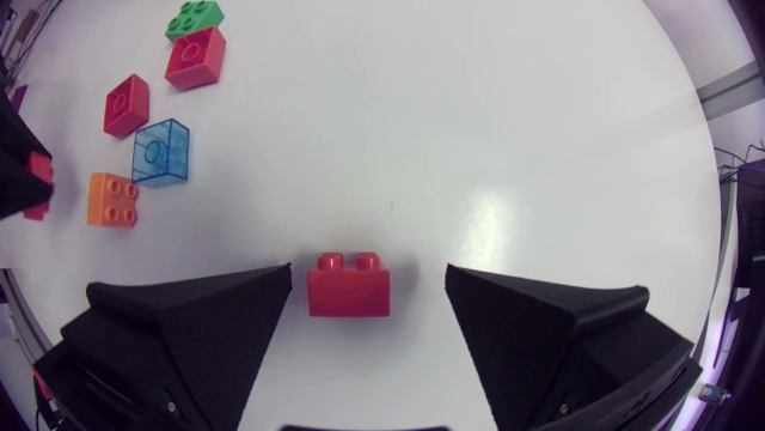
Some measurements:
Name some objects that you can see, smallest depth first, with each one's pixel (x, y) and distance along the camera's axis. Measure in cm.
translucent blue toy brick: [160, 150]; 11.1 cm
green toy brick: [191, 17]; 11.9 cm

